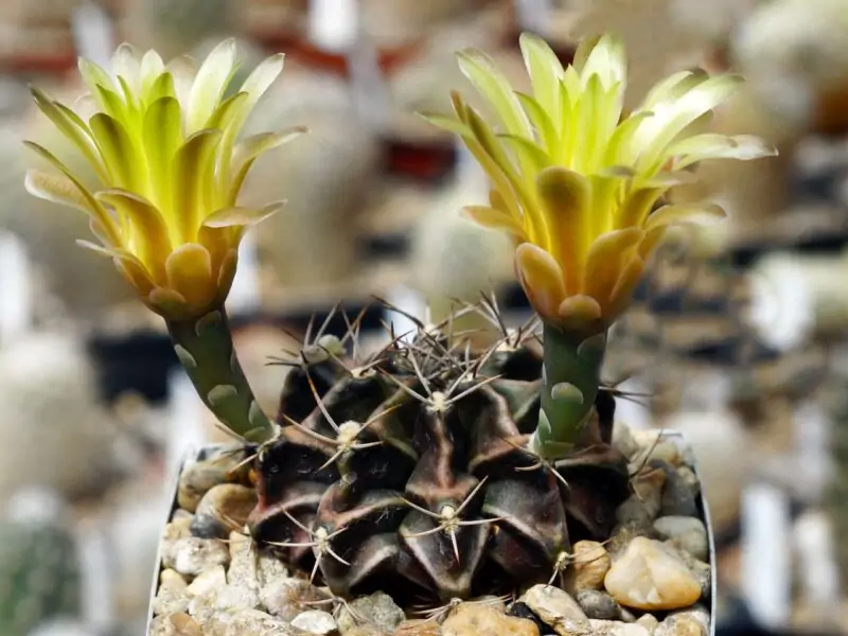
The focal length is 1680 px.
From the lens, the dark green cactus body seen at (430, 474) is about 22cm away.
From the lens, the flower petal seen at (566, 221) is about 20cm away.
The photo places point (545, 498) at a depth of 22cm.
The estimated depth of point (552, 517) from the camera is 22cm.
From the viewpoint of this photo, point (365, 453) is 22cm away.
The estimated depth of point (525, 411) from the camera is 23cm.
